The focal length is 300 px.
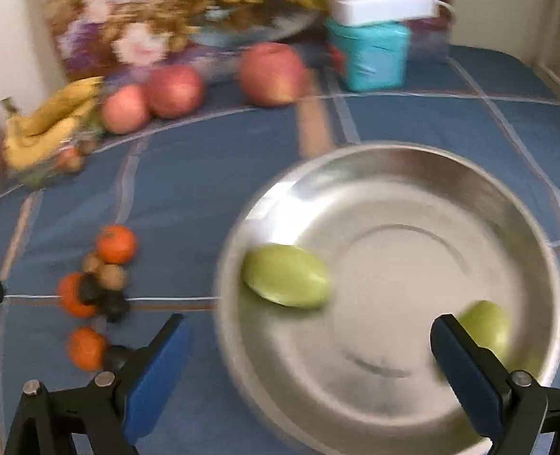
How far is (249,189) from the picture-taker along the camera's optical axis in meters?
0.25

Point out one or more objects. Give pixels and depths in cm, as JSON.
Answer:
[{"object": "steel bowl", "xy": [408, 159], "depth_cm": 21.8}]

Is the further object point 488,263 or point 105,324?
point 105,324

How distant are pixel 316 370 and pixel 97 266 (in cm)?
20.6

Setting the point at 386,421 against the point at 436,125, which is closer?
the point at 386,421

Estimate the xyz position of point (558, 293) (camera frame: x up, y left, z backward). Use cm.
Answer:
(-4.5, -18.8, -12.8)

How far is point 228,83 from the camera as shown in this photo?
0.38 metres

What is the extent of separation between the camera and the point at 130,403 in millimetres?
60

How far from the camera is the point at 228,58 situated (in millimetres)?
353

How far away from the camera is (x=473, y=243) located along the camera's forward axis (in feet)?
0.64

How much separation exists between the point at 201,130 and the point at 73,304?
0.23 metres

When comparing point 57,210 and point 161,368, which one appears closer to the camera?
point 161,368

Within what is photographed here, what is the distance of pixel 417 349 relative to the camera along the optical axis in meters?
0.17

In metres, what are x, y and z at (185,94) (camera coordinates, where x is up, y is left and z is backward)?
(0.160, 0.118, -0.319)

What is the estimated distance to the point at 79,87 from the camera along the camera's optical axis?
28.7 cm

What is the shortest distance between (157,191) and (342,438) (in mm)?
266

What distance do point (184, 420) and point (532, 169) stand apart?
386 mm

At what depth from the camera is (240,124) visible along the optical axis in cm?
30.9
